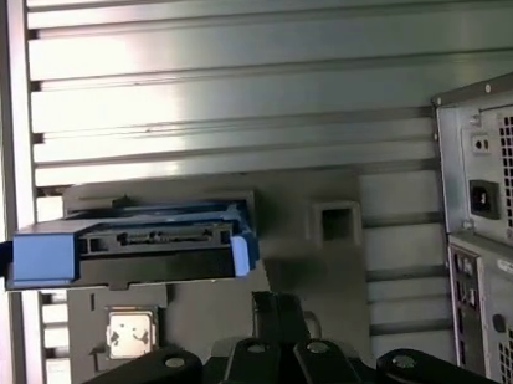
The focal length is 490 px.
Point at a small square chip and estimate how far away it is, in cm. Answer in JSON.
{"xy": [131, 333], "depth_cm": 33.9}
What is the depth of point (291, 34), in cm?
37.1
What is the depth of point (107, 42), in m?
0.37
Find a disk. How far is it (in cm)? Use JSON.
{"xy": [127, 252], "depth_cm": 21.0}
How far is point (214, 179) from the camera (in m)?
0.36
